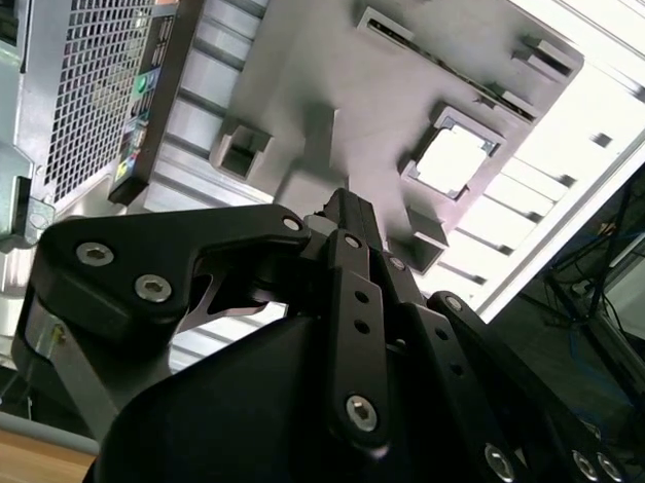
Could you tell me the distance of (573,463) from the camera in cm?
7.9

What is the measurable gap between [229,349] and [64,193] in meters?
0.206

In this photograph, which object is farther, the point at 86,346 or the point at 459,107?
the point at 459,107

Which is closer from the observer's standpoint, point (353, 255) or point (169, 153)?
point (353, 255)

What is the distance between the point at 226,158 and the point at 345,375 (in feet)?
0.865

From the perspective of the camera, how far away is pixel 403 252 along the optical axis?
1.188 ft

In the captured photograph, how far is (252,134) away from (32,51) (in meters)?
0.177

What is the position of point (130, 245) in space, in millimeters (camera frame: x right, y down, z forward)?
(-39, 1, 82)

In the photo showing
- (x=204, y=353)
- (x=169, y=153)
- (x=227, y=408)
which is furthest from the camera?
(x=204, y=353)

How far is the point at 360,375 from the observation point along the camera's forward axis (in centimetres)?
7.2

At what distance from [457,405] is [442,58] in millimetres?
277

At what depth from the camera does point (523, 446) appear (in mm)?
90

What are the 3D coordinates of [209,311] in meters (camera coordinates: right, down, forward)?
(-0.029, 0.018, 0.105)

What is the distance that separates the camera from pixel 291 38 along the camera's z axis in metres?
0.288

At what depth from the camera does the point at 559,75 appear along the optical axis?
0.891ft

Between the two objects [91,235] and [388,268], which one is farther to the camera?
[388,268]

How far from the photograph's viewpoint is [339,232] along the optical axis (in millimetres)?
124

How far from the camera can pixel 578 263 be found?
1.275m

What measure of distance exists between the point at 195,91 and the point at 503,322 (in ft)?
4.764

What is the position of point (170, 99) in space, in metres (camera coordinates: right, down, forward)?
(-0.114, -0.106, 0.301)

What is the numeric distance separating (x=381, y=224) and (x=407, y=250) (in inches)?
1.31

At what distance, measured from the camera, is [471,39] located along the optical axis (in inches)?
11.19

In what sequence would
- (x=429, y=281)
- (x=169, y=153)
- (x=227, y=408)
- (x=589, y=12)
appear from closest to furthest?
(x=227, y=408) < (x=589, y=12) < (x=169, y=153) < (x=429, y=281)
